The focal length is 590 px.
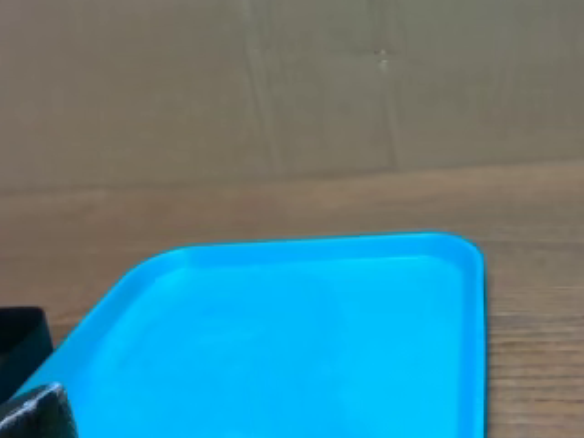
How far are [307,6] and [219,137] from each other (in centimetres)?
19.2

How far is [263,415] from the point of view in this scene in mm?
354

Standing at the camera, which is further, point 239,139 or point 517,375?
point 239,139

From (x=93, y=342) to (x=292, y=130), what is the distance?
32.1cm

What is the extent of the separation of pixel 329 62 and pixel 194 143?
8.01 inches

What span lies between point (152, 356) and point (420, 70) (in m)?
0.370

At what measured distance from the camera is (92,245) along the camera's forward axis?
645 mm

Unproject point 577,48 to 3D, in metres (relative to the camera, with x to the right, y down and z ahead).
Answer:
(0.267, -0.160, 0.523)

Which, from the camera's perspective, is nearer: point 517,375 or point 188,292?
point 517,375

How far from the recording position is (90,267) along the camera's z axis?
0.599m

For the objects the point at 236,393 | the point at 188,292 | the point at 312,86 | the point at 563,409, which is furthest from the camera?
the point at 312,86

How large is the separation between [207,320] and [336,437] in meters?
0.168

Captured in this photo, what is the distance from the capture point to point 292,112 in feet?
2.165

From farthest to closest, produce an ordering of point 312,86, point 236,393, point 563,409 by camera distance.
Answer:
point 312,86 > point 236,393 > point 563,409

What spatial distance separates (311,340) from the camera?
406 mm

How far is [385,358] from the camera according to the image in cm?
37.1

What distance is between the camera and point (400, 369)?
0.359 metres

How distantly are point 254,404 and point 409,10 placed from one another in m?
0.398

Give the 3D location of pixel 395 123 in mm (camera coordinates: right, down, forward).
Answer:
(111, -102, 622)

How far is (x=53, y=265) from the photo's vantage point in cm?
61.9

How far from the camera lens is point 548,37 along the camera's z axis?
1.731ft

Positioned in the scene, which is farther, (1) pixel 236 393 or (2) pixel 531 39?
(2) pixel 531 39

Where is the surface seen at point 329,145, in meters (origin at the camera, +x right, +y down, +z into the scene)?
(0.044, -0.083, 0.663)
